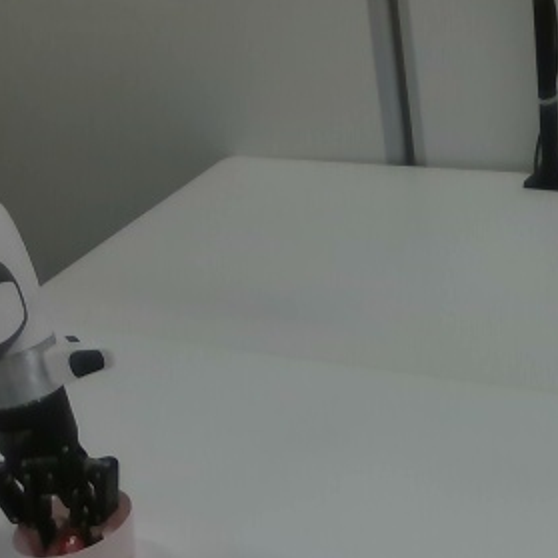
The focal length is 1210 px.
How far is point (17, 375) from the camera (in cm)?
107.8
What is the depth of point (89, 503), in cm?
117.6
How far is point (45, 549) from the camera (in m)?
1.195
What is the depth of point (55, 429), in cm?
111.8
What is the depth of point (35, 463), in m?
1.148
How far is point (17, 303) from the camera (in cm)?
103.2
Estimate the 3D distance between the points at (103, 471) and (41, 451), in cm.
5.9
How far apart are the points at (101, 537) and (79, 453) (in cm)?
8.8
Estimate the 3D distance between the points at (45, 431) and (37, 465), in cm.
5.2
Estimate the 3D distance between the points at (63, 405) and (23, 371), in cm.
6.1
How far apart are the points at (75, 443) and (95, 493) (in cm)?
5.1
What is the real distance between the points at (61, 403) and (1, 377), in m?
0.067
